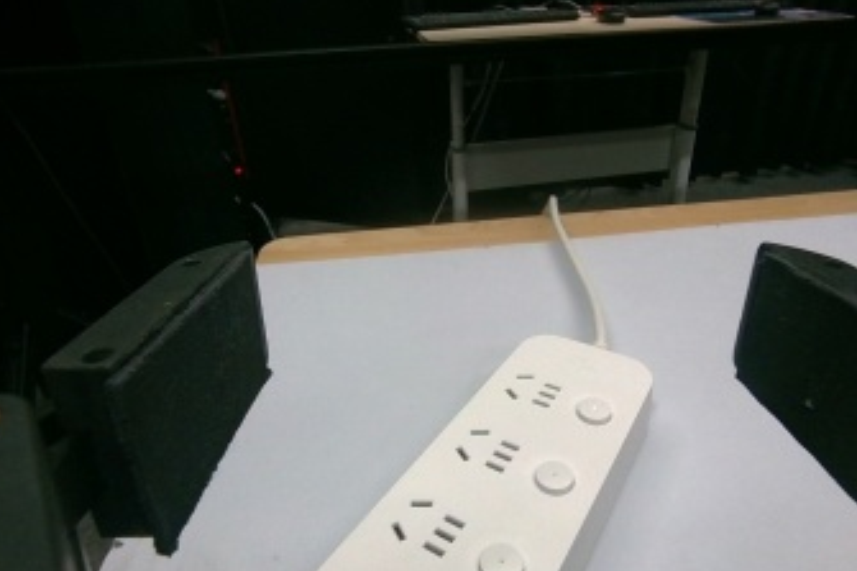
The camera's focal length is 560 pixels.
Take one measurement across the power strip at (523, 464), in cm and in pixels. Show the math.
Real span ≈ 7.0 cm
Edges: (453, 419), (599, 513)
Span in pixels = √((599 − 453)² + (513 − 419)²) = 174 px
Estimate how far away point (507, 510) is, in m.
0.197
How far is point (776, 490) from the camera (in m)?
0.240
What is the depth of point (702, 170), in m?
2.723
